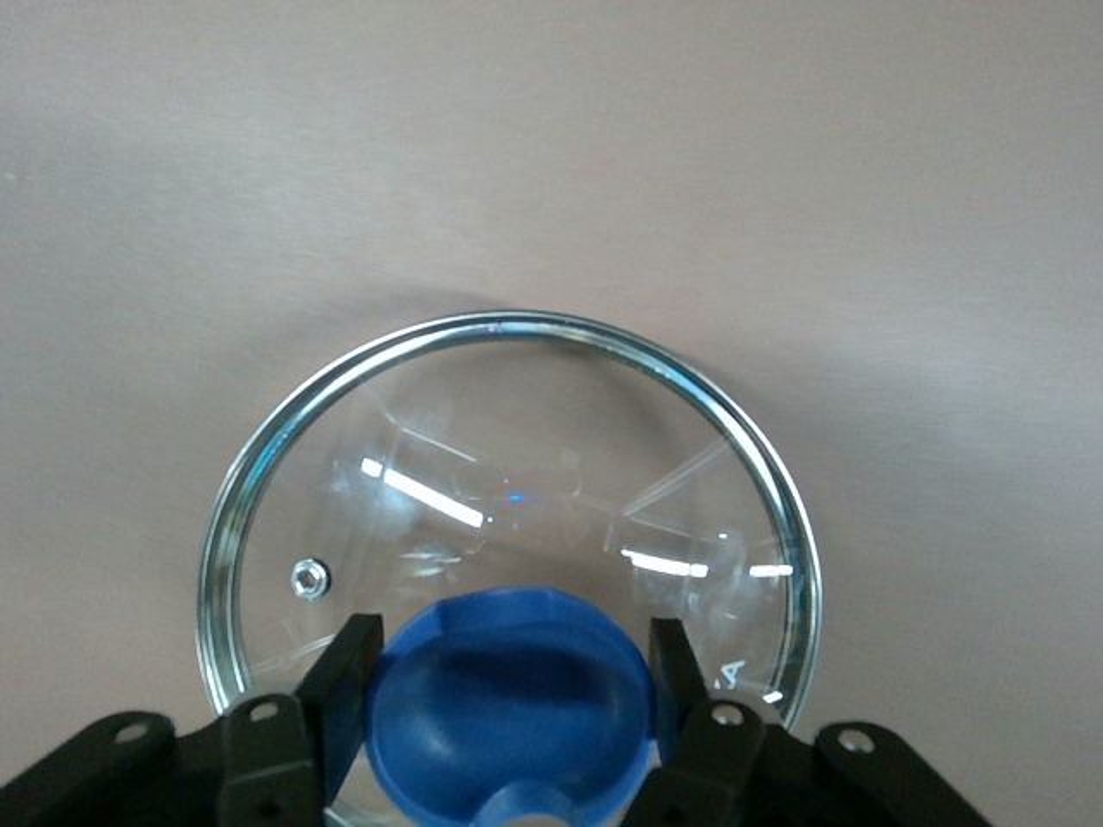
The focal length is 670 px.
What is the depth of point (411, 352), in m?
0.183
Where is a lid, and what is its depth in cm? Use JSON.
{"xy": [476, 452], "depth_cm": 21.0}
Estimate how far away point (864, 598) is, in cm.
23.8
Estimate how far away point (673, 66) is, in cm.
20.9
